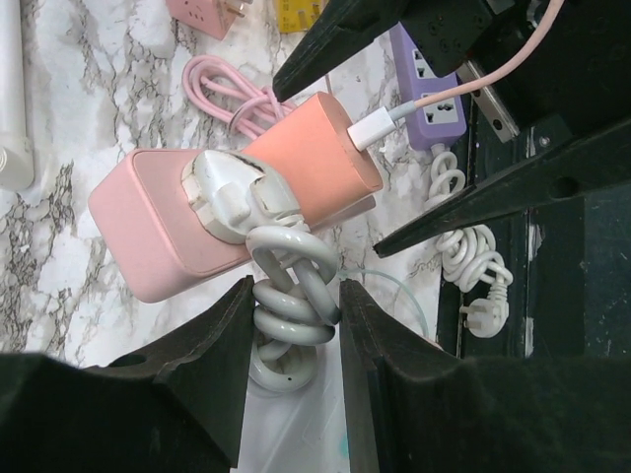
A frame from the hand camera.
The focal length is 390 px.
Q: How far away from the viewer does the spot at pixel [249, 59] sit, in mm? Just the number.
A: 407
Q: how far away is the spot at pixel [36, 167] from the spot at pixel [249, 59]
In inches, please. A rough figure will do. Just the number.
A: 9
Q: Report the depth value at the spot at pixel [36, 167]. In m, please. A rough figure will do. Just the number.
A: 0.37
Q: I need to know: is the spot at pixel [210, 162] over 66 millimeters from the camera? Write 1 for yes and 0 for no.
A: 1
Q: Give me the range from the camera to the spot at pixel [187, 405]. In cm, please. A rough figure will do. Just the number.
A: 6
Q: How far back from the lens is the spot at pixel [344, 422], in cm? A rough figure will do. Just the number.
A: 35
